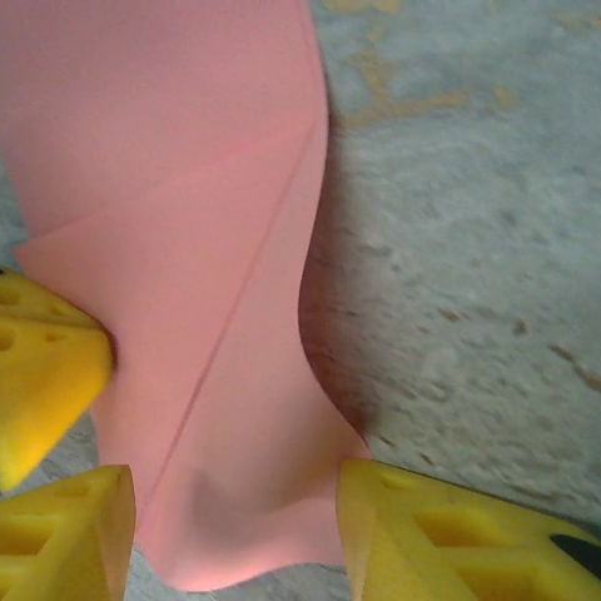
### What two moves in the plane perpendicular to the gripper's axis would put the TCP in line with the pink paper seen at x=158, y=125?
Left by 1.6 centimetres; up by 6.2 centimetres

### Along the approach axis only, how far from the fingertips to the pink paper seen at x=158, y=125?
Around 3.6 centimetres

